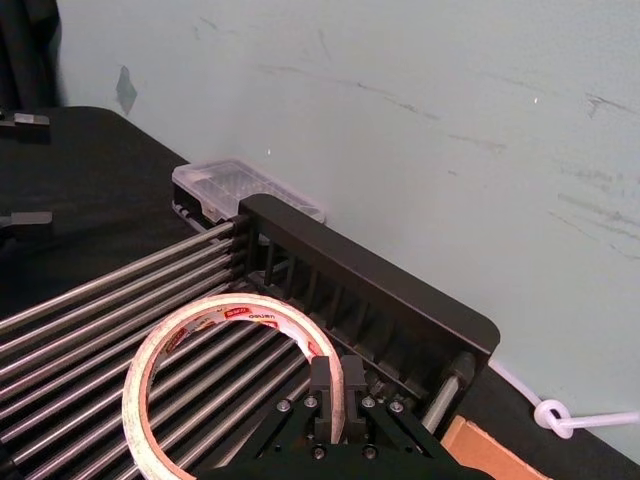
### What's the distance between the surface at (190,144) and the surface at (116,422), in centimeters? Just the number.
41.6

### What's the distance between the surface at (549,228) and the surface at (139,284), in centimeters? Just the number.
28.5

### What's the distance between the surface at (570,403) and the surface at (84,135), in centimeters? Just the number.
67.7

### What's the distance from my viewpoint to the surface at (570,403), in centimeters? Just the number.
30.5

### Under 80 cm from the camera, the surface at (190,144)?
yes

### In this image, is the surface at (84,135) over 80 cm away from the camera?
no

